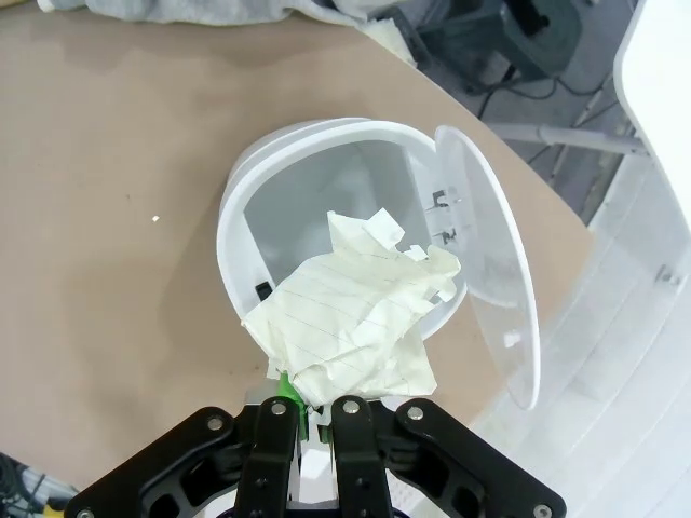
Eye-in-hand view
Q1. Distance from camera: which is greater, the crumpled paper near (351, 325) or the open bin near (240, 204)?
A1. the open bin

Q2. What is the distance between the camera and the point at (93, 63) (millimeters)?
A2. approx. 229 mm

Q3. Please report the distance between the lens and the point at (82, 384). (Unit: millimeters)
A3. approx. 321 mm

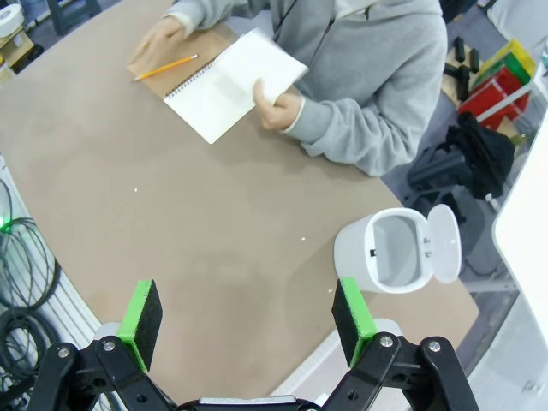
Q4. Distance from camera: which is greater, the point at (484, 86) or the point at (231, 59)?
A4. the point at (484, 86)

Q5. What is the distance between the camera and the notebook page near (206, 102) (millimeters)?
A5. approx. 596 mm

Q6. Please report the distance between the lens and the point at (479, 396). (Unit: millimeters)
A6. approx. 1230 mm

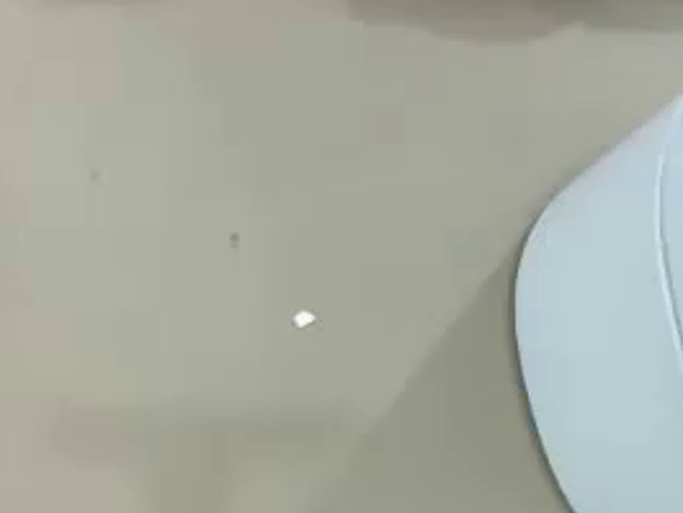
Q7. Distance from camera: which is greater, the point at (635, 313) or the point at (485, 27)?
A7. the point at (485, 27)

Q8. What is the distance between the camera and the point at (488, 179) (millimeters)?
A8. approx. 278 mm

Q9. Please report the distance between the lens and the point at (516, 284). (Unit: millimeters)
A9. approx. 271 mm

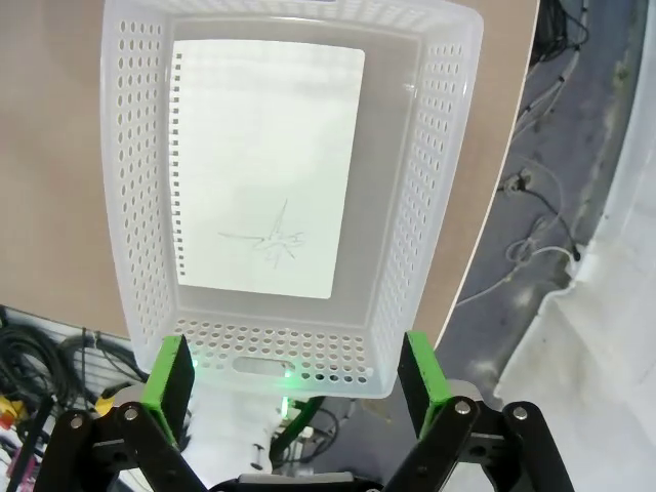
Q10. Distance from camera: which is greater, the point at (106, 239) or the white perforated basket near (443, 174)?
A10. the point at (106, 239)

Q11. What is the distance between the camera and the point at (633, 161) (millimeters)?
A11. approx. 1022 mm

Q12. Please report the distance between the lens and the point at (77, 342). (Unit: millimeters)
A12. approx. 549 mm

